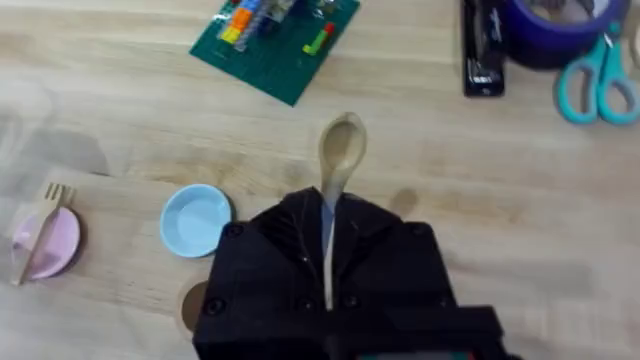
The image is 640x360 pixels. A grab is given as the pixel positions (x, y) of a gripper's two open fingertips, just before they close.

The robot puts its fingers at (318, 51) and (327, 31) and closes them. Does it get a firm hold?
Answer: No

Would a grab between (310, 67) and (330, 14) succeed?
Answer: Yes

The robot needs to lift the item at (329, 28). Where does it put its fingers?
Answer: [[313, 36], [333, 46]]

